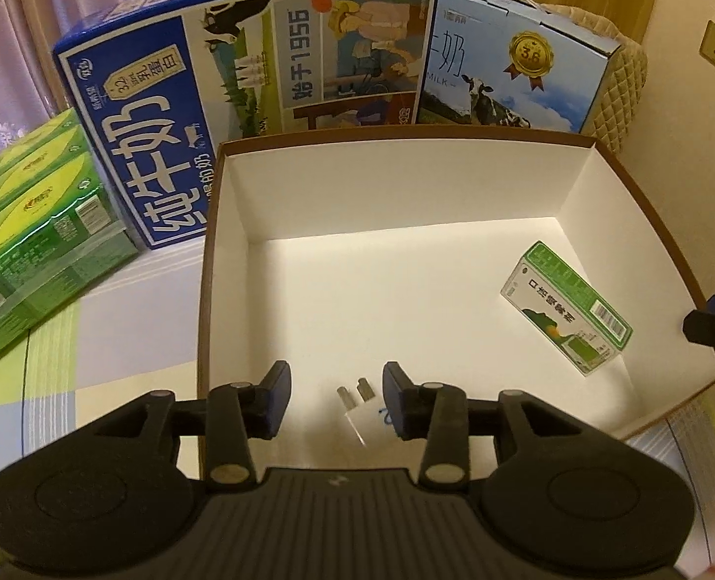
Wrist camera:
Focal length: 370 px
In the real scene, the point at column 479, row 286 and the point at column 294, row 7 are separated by 276 millimetres, point to point.
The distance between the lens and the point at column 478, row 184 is 317 millimetres.
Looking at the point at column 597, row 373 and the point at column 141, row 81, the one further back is the point at column 597, row 373.
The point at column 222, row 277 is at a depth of 211 millimetres.
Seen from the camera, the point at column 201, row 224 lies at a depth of 329 millimetres.
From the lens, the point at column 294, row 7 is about 190 millimetres away.
